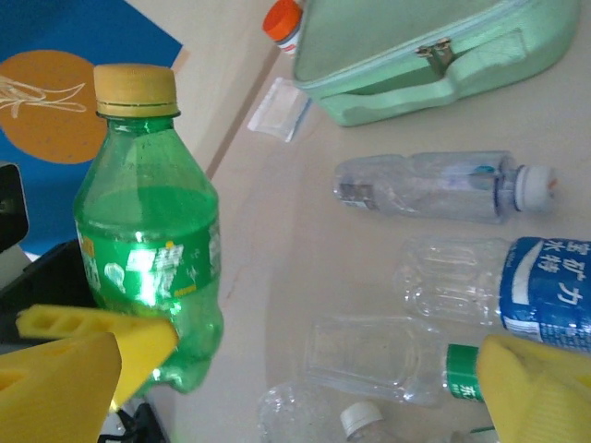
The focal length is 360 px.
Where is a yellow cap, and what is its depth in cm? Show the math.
Location: (130, 89)
Endpoints: (95, 90), (175, 90)
Size in the image = 175 - 95 = 80 px
Real size ≈ 2.9 cm
Distance from the camera = focal length × real size / size in the image = 360 × 2.9 / 80 = 13.1 cm
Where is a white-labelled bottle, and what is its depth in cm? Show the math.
Location: (473, 186)
Endpoints: (333, 187), (554, 187)
Size in the image = 554 - 333 = 221 px
Real size ≈ 17.6 cm
Distance from the camera = focal length × real size / size in the image = 360 × 17.6 / 221 = 28.7 cm
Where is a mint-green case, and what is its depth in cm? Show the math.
Location: (376, 60)
Endpoints: (295, 62), (553, 62)
Size in the image = 553 - 295 = 258 px
Real size ≈ 24.3 cm
Distance from the camera = focal length × real size / size in the image = 360 × 24.3 / 258 = 33.9 cm
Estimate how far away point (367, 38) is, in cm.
34.2
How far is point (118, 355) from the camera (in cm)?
9.6
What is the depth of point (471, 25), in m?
0.27
